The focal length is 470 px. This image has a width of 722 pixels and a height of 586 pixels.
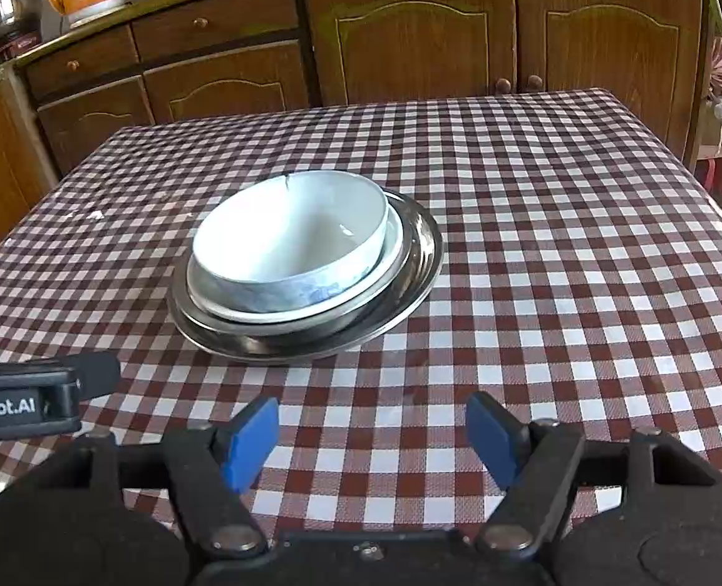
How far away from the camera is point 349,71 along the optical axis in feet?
2.62

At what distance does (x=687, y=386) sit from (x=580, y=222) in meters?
0.20

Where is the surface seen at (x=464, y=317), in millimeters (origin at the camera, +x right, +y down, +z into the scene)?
(71, 17, 315)

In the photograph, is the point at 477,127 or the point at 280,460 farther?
the point at 477,127

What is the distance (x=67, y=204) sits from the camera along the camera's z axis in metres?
0.57

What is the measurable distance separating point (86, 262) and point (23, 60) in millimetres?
859

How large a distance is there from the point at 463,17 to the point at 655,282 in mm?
604

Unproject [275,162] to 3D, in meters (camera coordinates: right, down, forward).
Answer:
(-0.106, -0.161, 0.555)

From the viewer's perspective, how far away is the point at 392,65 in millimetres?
777

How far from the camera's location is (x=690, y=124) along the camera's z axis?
2.336 feet

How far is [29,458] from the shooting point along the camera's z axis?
0.872 feet

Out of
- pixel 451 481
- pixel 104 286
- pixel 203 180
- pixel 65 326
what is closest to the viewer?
pixel 451 481

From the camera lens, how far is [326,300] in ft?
0.88

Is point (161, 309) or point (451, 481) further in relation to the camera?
point (161, 309)

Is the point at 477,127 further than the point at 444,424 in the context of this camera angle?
Yes

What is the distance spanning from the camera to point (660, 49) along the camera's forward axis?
0.64 metres

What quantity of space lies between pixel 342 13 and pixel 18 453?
802 mm

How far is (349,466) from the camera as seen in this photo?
24.3cm

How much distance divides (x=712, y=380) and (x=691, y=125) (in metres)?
0.75

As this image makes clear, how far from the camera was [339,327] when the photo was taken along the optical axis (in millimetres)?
281

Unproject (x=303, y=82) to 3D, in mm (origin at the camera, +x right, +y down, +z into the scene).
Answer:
(-114, -408, 838)

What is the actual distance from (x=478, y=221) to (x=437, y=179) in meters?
0.09

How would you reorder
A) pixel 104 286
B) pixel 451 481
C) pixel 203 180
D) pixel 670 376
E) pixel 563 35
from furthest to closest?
pixel 563 35
pixel 203 180
pixel 104 286
pixel 670 376
pixel 451 481
